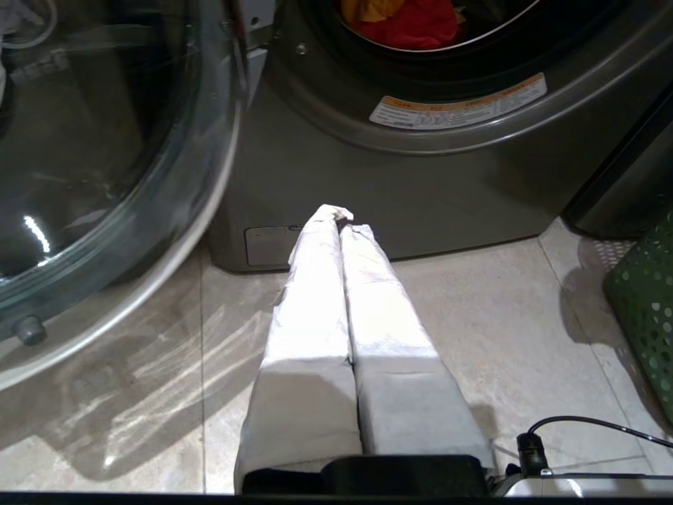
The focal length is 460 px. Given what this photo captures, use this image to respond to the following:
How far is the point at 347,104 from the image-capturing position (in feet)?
1.885

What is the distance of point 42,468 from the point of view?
607 mm

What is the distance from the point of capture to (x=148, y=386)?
69.0cm

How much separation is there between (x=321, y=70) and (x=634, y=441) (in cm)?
72.1

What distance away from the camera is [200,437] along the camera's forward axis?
65.9 cm

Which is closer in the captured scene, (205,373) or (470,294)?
(205,373)

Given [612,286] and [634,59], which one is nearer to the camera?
[634,59]

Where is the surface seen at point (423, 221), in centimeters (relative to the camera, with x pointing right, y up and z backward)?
(14.2, 5.1, -77.3)

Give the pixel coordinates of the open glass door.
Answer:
(23, 176)

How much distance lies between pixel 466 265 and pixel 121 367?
2.086 feet

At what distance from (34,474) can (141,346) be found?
0.228 meters

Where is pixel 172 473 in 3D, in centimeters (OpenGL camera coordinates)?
(-23.4, -31.5, -62.7)

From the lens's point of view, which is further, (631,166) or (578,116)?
(631,166)

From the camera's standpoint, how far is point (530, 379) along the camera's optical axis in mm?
774

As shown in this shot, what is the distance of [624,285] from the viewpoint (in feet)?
2.711

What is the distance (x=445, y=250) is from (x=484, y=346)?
186mm

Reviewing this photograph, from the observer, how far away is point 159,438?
65.1cm

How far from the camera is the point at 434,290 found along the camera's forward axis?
849 millimetres
